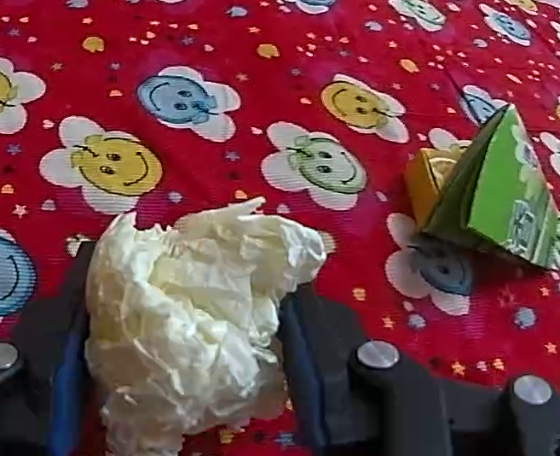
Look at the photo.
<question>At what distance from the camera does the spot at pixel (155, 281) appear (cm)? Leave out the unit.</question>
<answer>9.0</answer>
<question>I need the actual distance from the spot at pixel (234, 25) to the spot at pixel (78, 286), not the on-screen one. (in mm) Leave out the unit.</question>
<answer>167</answer>
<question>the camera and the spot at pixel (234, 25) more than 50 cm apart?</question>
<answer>No.</answer>
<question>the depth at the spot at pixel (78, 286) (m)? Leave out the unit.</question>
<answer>0.093</answer>
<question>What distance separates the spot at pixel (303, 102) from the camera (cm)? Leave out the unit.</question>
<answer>20.3</answer>
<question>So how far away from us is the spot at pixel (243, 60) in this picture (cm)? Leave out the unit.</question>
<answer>21.0</answer>
